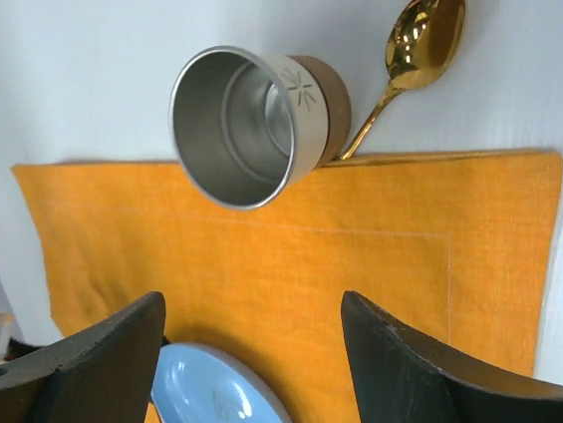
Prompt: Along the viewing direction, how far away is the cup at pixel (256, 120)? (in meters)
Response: 0.247 meters

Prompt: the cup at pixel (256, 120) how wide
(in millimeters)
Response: 100 millimeters

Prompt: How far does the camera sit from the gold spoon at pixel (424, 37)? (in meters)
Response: 0.178 meters

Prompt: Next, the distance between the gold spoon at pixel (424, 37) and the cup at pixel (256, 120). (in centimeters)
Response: 10.6 centimeters

